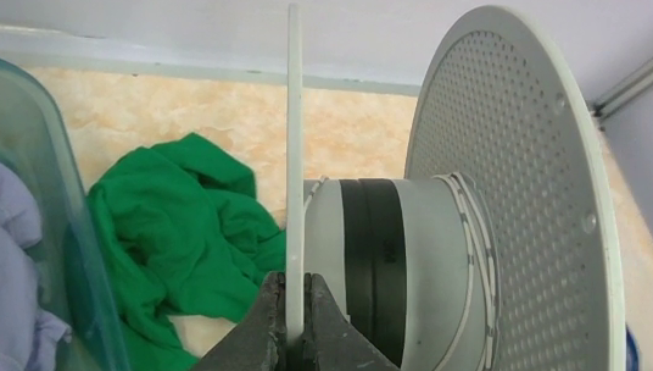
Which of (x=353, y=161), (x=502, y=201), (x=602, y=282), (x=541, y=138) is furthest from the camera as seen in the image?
(x=353, y=161)

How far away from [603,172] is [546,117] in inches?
0.88

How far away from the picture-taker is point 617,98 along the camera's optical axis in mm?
920

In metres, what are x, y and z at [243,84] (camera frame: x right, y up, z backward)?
(-0.099, 0.117, -0.623)

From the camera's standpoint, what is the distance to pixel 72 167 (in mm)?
402

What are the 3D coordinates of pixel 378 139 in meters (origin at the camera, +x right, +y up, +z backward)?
(0.063, 0.056, -0.667)

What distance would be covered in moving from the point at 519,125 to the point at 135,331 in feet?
1.16

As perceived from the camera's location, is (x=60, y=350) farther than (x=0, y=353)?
Yes

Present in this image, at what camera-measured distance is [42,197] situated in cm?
42.8

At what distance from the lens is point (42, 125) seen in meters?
0.41

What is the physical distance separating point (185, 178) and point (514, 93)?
1.173 feet

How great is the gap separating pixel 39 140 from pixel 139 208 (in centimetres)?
9.9

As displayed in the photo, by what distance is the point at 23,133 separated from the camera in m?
0.43

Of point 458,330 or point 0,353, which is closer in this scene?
point 458,330

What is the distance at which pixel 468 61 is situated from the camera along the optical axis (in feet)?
0.59

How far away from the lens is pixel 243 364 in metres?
0.08

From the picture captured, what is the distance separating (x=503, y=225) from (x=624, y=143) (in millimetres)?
901

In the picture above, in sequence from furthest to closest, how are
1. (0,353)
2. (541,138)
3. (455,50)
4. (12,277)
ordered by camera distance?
(12,277) > (0,353) > (455,50) > (541,138)

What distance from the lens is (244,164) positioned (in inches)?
21.07

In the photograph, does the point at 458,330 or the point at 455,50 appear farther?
the point at 455,50

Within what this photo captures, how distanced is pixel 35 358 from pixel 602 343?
393 millimetres

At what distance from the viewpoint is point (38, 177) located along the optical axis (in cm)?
43.2

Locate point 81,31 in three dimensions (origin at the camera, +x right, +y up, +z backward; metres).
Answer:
(-0.262, 0.164, -0.554)
